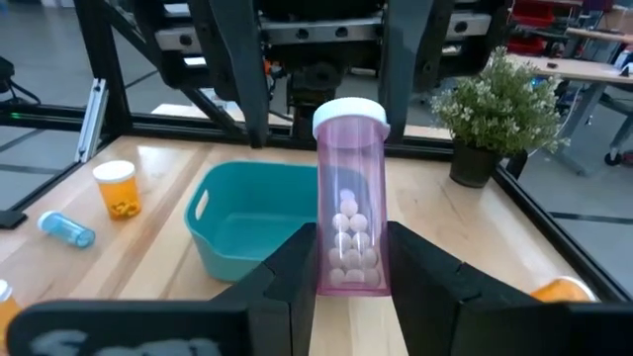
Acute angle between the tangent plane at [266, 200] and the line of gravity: 7°
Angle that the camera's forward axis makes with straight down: 58°
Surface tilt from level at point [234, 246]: 0°
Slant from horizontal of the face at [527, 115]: 79°
